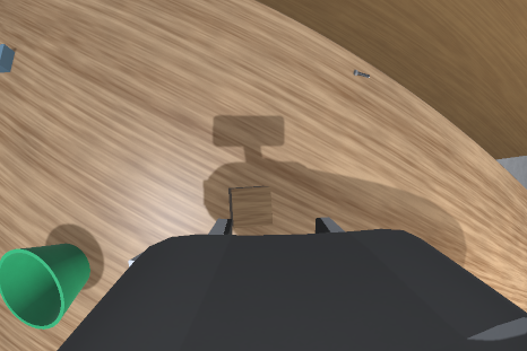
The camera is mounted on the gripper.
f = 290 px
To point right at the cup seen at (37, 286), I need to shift 21.2 cm left and 9.2 cm down.
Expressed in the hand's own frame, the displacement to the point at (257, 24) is 0.7 cm left, 16.8 cm up and 17.0 cm forward.
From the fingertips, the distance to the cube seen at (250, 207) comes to 10.0 cm.
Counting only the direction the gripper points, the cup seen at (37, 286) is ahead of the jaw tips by 4.8 cm.
